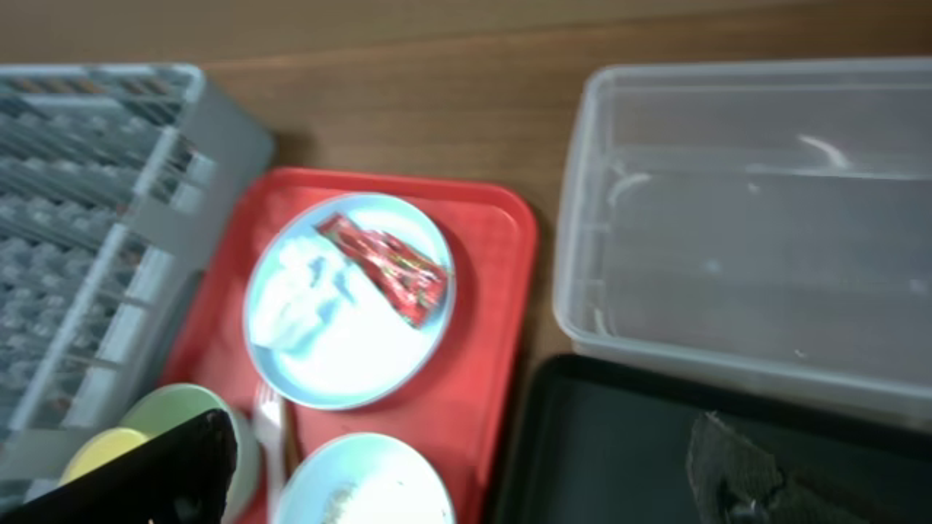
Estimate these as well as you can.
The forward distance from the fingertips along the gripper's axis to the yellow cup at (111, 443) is 16 centimeters.
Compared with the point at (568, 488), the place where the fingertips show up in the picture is higher.
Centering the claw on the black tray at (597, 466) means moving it 9 centimeters to the right and 18 centimeters down.
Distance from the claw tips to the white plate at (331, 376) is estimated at 31 centimeters.
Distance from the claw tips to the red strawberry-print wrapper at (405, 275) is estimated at 29 centimeters.
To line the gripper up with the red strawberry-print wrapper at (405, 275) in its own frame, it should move 5 centimeters to the left and 10 centimeters down.
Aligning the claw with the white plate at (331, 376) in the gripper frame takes 11 centimeters to the left and 17 centimeters down.
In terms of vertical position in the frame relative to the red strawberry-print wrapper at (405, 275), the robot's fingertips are further down.
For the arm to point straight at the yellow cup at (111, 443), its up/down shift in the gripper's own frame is 17 centimeters down.
